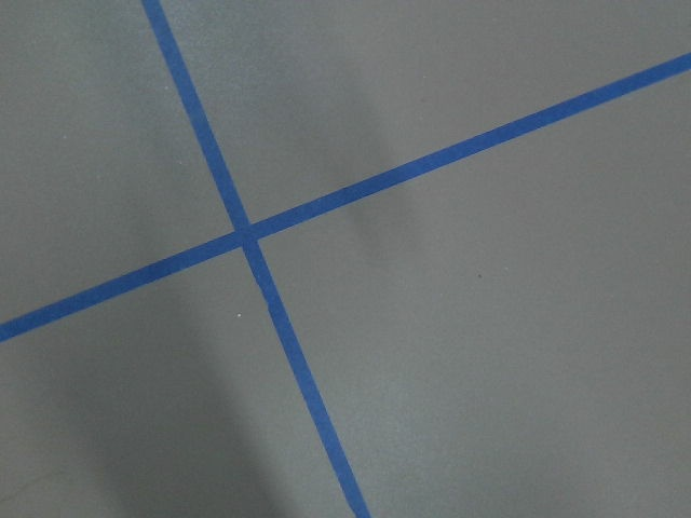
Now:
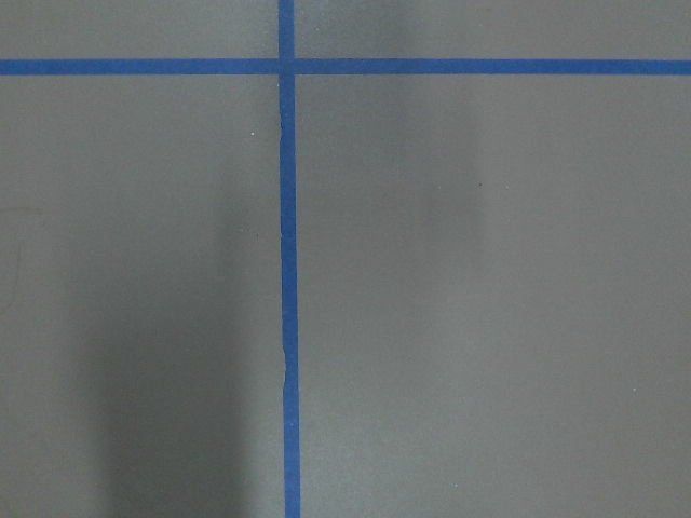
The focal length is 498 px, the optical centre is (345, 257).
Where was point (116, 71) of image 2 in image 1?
[79, 307]
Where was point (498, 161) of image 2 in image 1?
[487, 246]
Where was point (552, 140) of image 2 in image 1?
[532, 205]
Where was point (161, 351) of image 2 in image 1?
out of view
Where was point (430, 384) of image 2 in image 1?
[500, 484]
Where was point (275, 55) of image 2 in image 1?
[231, 229]
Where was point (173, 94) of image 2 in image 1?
[145, 307]
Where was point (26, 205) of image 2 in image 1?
[45, 472]
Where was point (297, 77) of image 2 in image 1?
[260, 241]
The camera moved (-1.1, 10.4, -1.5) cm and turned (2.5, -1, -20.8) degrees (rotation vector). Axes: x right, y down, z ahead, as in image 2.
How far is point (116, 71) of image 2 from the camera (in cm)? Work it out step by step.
Same point in image 1: (79, 307)
Lens distortion: small
Without the rotation = (79, 307) rotated by (-2.5, 1, 20.8) degrees = (85, 232)
Disparity in y = 232 - 71 = 161 px
Pixels from centre = 232 - 257 = -25 px
Depth = (focal length * move down - pixels from centre * move ahead) / disparity = (498 * 10.4 - (-25) * (-1.5)) / 161 = (5179.2 - 37.5) / 161 = 5141.7 / 161 = 31.9 cm
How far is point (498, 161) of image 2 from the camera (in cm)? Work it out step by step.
Same point in image 1: (487, 246)
Lens distortion: small
Without the rotation = (487, 246) rotated by (-2.5, 1, 20.8) degrees = (487, 320)
Disparity in y = 320 - 161 = 159 px
Pixels from centre = 320 - 257 = 63 px
Depth = (focal length * move down - pixels from centre * move ahead) / disparity = (498 * 10.4 - 63 * (-1.5)) / 159 = (5179.2 - (-94.5)) / 159 = 5273.7 / 159 = 33.2 cm
